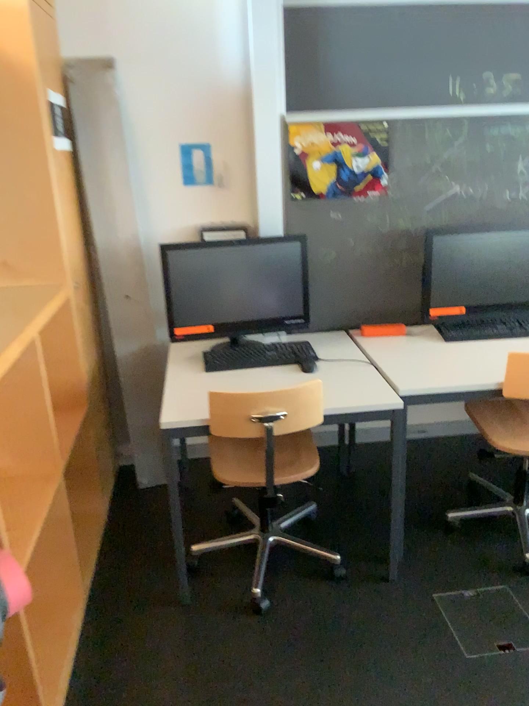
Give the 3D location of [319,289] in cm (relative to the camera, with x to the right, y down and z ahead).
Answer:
(25, -25, 263)

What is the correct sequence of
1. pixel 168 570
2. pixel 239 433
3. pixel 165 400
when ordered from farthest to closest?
1. pixel 168 570
2. pixel 165 400
3. pixel 239 433

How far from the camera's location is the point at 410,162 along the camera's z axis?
2510 mm

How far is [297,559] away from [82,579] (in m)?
0.80

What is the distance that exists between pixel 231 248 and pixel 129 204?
588mm

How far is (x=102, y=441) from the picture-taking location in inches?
105

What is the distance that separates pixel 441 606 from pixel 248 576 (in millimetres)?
708

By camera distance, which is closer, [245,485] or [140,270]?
[245,485]

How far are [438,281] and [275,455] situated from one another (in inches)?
41.0

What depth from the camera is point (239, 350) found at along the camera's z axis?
2469 millimetres

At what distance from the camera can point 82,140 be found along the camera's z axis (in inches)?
97.8

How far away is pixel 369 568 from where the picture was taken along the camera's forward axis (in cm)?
223

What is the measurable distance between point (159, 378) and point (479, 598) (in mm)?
1571

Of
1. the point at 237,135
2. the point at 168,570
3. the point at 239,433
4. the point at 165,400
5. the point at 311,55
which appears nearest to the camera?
the point at 239,433

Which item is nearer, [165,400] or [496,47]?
[165,400]

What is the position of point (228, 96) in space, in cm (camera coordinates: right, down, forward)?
(-15, -110, 259)

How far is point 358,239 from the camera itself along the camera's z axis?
259cm

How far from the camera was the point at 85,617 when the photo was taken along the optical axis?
2053 mm

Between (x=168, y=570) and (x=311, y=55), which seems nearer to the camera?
(x=168, y=570)

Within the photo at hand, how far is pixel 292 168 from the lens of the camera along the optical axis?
249 centimetres

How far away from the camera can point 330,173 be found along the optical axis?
2484 millimetres

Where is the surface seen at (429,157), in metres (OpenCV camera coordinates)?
(0.71, -0.81, 2.51)

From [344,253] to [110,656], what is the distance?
180 cm
